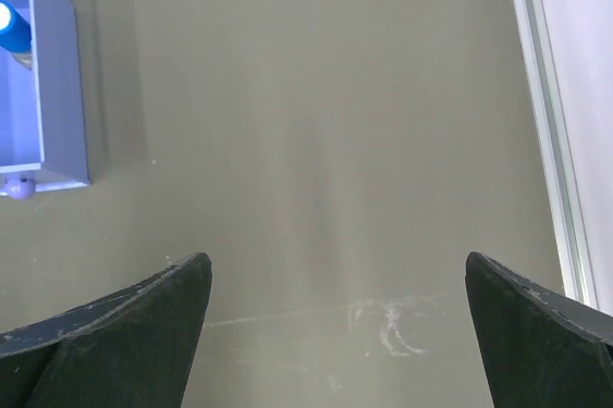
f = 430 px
- the blue-capped bottle less than 20 centimeters from the end effector fingertips
- no
